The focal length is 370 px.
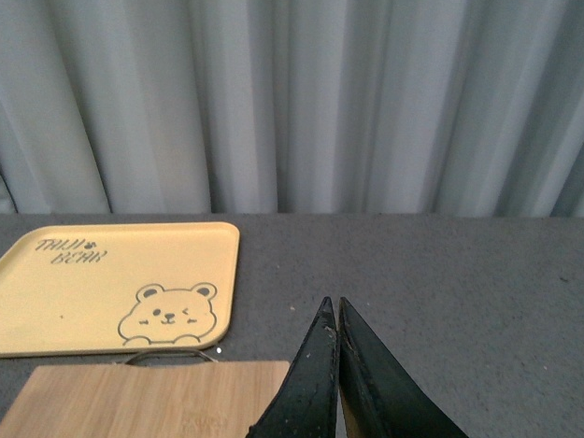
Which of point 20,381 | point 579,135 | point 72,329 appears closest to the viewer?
point 20,381

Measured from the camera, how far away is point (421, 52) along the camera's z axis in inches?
19.64

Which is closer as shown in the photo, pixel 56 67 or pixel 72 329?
pixel 72 329

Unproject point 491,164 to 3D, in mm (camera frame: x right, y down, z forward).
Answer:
(311, -85, 576)

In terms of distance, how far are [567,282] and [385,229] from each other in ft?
0.805

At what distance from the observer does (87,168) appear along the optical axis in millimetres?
570

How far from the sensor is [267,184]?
0.599 m

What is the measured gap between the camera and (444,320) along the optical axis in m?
0.417

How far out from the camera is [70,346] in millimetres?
385

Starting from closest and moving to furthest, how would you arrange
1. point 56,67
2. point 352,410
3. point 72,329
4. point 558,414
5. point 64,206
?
point 352,410
point 558,414
point 72,329
point 56,67
point 64,206

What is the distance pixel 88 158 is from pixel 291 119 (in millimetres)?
314

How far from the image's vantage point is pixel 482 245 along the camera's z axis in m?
0.544

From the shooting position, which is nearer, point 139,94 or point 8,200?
point 139,94

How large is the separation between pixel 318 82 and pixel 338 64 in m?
0.040

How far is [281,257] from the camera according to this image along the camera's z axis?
0.519 meters

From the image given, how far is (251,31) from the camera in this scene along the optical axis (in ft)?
1.536

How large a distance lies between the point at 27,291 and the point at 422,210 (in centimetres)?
58.8

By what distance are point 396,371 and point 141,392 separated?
1.057 feet

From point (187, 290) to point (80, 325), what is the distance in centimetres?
11.9

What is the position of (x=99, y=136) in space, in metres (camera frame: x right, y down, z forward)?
(-0.288, -0.123, 0.557)

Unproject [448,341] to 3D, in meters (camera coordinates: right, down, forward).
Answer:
(0.167, 0.131, 0.393)

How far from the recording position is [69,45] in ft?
1.616
